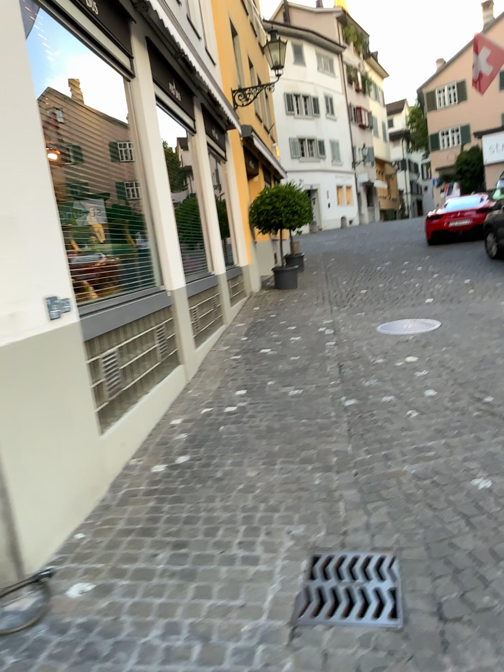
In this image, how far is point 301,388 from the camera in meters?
4.81

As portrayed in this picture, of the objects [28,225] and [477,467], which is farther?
[477,467]

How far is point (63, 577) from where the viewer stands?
7.84 ft

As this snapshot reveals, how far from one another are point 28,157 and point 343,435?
2.52 metres

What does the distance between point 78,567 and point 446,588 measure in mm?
1543

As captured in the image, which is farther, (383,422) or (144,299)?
(144,299)

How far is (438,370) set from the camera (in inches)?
188

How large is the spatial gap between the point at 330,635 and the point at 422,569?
0.52 metres

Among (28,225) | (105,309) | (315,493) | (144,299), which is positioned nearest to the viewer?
(28,225)

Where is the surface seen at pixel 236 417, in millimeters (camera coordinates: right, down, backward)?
(-112, 685, -4301)

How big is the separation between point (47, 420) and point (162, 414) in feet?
6.19

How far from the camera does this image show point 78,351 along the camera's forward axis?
10.2ft

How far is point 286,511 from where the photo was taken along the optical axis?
9.30 feet

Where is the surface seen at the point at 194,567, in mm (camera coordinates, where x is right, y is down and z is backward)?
(-244, 1028, -2404)

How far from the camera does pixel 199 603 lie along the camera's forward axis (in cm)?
216

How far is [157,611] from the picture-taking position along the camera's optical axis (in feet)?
6.98

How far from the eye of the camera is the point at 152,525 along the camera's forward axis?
2791 millimetres

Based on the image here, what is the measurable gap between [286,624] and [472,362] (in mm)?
3421

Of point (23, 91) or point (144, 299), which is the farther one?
point (144, 299)

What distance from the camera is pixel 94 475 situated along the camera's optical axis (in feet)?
10.4

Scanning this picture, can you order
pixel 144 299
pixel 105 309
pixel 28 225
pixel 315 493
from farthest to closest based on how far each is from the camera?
pixel 144 299 → pixel 105 309 → pixel 315 493 → pixel 28 225

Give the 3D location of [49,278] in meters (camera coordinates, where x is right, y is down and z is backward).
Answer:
(-1.06, -0.26, -2.93)

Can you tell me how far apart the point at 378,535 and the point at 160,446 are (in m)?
1.82
